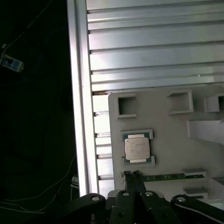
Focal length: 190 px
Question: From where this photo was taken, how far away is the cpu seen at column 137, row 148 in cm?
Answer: 32.3

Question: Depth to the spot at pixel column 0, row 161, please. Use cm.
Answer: 119.7

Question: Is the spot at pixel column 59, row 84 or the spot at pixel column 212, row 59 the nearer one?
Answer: spot at pixel column 212, row 59

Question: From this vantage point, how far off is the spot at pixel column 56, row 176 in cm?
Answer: 117.2

